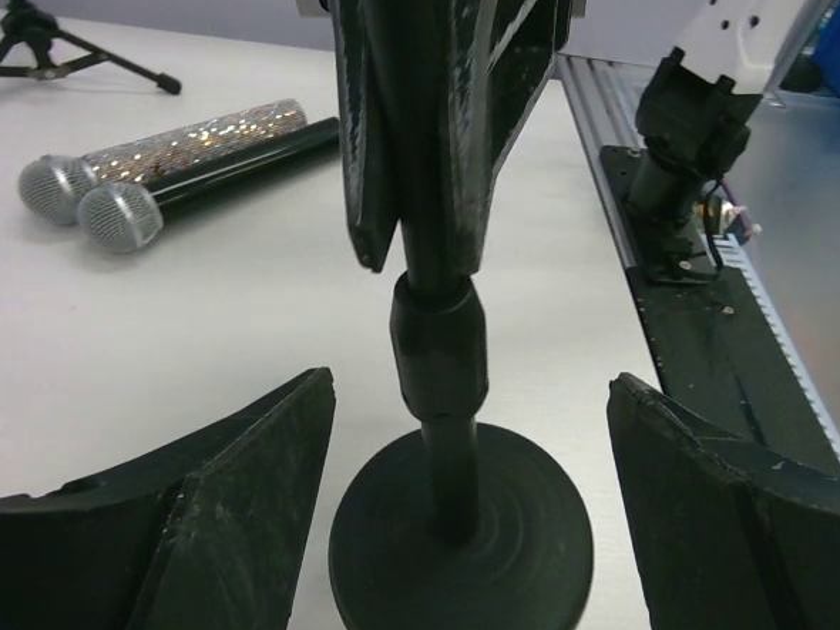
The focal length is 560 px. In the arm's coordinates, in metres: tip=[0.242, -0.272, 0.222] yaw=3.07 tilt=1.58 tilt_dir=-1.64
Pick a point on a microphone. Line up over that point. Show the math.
Microphone: pixel (54, 183)
Going straight down, the gripper lands at: (466, 387)
Offset right in the image ≈ -0.284 m
Offset up in the image ≈ 0.242 m
Image right, in the arm's axes = (cos(yaw), sin(yaw)) = (cos(3.07), sin(3.07)) = (-0.997, 0.072)
Image up, in the arm's axes = (-sin(yaw), cos(yaw)) = (-0.072, -0.997)
Move = offset right * image right + offset up * image up = -0.284 * (-0.997, 0.072) + 0.242 * (-0.072, -0.997) = (0.266, -0.262) m
Target = tip + move = (0.242, -0.272) + (0.266, -0.262) = (0.508, -0.534) m
Distance to move = sqrt(0.266^2 + (-0.262)^2) = 0.373 m
Already lined up (within 0.02 m)? 0.373 >= 0.02, so no
